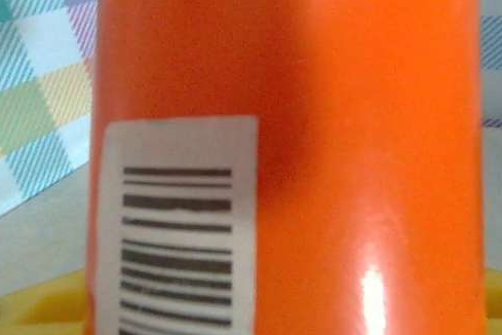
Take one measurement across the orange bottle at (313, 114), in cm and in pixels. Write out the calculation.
Real size: about 5.8 cm
Endpoints: (93, 114), (479, 114)
Size in the image = 479 - 93 = 386 px
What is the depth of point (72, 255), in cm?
47.7
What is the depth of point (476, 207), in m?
0.059
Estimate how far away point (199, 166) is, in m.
0.049
